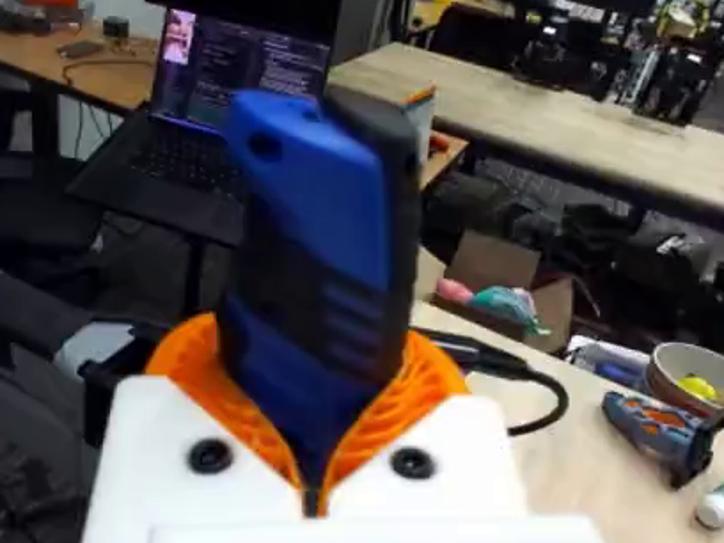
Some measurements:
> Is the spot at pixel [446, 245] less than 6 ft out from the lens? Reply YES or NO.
NO.
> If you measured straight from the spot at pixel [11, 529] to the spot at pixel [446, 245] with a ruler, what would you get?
6.1 ft.
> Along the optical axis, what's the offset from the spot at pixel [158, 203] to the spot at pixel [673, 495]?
-0.9 ft.
